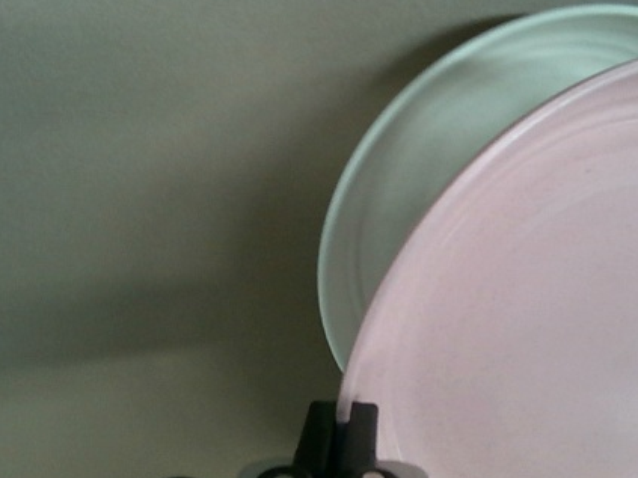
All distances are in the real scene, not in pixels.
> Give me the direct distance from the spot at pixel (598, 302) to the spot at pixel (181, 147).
~15 centimeters
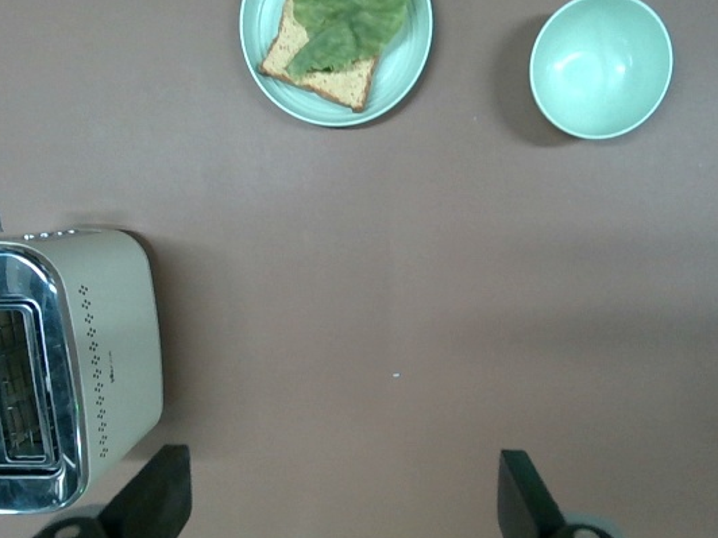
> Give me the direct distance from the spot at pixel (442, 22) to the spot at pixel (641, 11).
~19 centimeters
